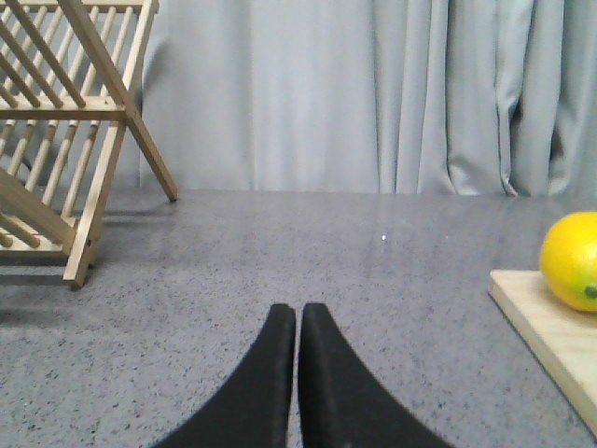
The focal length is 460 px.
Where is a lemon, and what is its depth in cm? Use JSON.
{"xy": [571, 259], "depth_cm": 30.7}
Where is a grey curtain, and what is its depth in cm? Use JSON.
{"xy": [374, 92], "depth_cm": 67.9}
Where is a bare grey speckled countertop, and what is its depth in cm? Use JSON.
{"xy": [280, 251], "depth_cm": 48.0}
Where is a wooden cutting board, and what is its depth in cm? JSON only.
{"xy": [549, 326], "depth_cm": 30.7}
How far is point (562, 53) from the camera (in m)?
0.64
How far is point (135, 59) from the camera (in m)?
0.53
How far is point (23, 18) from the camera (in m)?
0.38
